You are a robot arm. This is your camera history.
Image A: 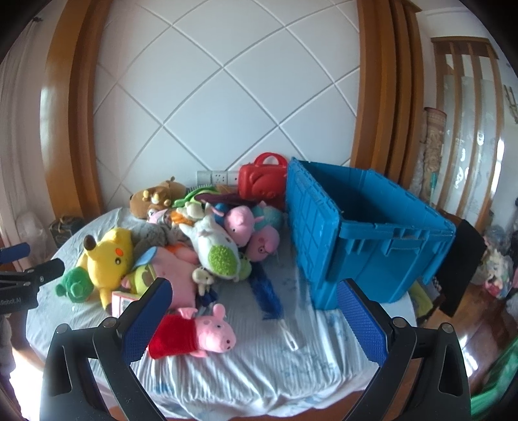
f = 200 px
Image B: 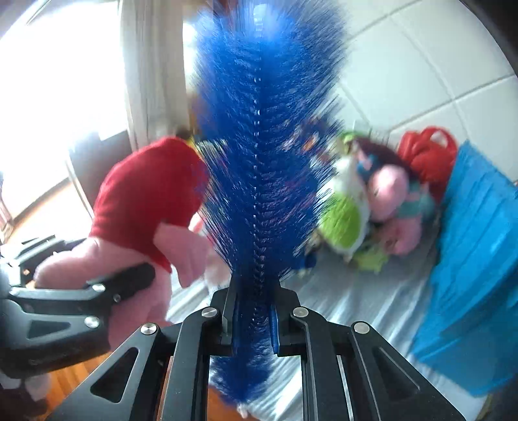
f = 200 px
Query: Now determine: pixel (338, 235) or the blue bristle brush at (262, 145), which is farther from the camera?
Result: pixel (338, 235)
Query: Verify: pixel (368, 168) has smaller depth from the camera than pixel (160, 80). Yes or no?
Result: yes
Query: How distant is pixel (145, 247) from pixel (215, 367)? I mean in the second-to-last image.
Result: 38.5 centimetres
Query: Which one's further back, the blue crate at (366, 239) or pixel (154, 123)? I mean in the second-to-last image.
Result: pixel (154, 123)
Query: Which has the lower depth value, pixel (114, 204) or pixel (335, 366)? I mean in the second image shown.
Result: pixel (335, 366)
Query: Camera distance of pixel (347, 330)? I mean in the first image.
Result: 43.0 centimetres
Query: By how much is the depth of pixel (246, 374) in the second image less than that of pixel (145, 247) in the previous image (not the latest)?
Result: 42.9 centimetres
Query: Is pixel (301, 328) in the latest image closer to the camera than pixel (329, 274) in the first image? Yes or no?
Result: yes
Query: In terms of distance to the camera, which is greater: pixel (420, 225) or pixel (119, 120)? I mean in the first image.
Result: pixel (119, 120)
